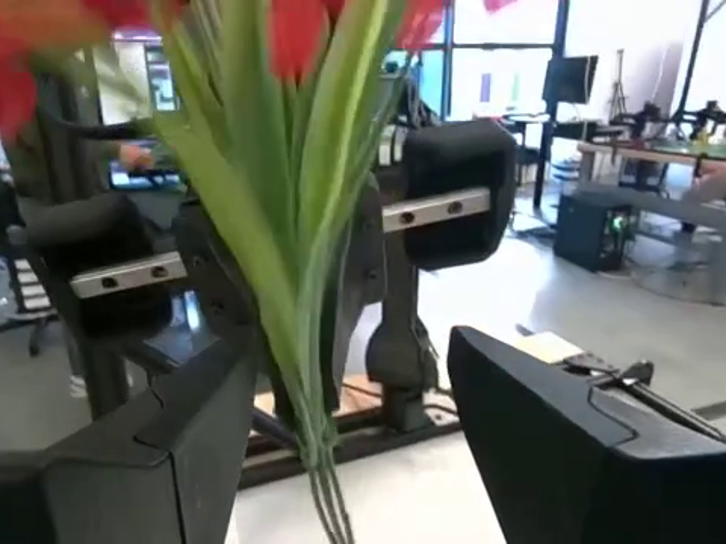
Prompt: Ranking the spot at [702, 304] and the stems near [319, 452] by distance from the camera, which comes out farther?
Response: spot at [702, 304]

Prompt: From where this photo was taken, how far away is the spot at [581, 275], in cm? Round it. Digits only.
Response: 358

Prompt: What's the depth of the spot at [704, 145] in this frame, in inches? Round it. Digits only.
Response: 130

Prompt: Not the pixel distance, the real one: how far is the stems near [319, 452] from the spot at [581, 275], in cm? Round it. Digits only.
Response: 378

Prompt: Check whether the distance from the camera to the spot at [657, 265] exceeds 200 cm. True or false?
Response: True.

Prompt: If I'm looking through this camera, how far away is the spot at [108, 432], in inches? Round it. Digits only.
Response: 2

